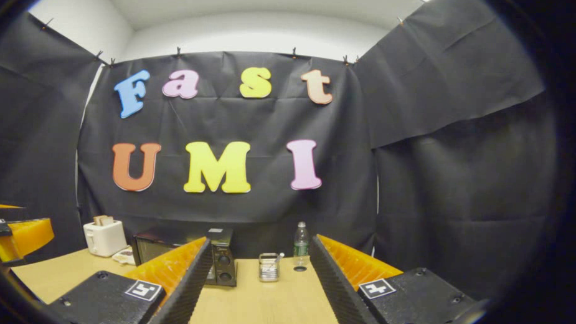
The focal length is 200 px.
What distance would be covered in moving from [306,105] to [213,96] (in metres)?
0.564

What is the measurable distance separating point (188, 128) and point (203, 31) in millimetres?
1388

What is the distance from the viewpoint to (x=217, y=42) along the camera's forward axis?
1.448 metres

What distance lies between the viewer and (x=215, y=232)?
0.704 m

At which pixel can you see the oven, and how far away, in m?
[220,257], 0.535 m

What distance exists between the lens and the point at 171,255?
10.3 centimetres

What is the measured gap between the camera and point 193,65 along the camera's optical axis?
1.069m

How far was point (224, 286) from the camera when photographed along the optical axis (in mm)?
557

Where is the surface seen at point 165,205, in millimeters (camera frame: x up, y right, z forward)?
(-267, -634, 886)

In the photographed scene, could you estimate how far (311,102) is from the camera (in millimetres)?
1186

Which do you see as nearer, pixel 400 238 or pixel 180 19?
pixel 400 238

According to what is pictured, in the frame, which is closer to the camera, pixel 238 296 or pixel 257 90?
pixel 238 296

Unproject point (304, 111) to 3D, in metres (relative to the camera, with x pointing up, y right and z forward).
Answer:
(0.344, 0.103, 1.165)

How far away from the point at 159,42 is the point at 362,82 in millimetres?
1976

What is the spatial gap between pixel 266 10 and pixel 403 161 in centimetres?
223.2

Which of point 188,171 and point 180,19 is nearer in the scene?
point 188,171

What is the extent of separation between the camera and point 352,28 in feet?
5.849

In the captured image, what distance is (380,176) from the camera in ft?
3.587
